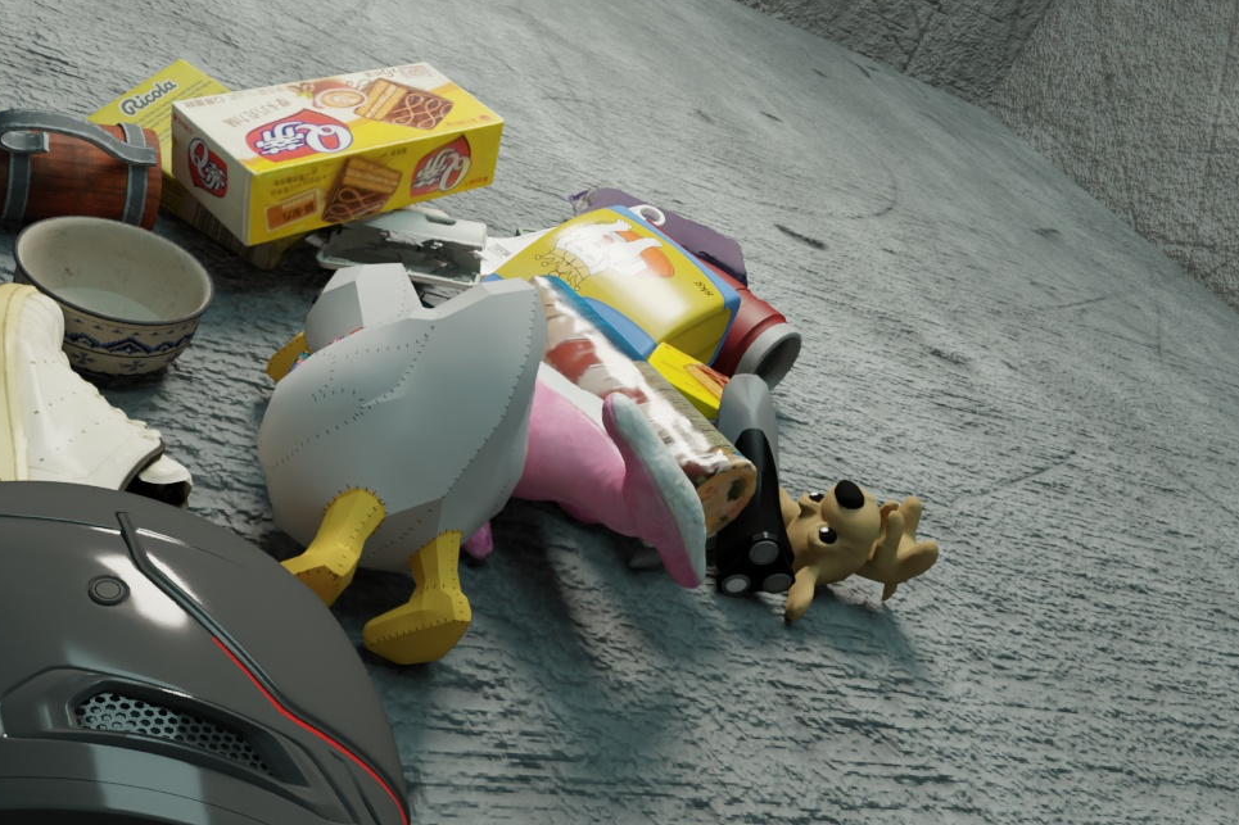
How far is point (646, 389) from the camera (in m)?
0.80
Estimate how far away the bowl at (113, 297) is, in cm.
73.0
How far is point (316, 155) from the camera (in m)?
0.87
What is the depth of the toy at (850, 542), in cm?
87.7
